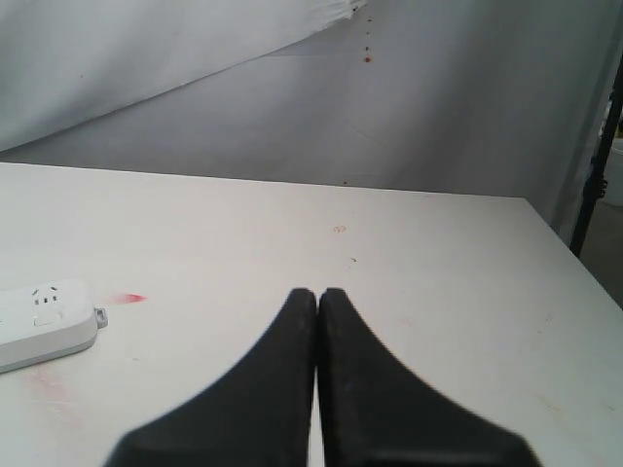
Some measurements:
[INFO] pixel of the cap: cap not found
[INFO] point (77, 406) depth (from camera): 33 cm
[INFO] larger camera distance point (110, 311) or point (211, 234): point (211, 234)
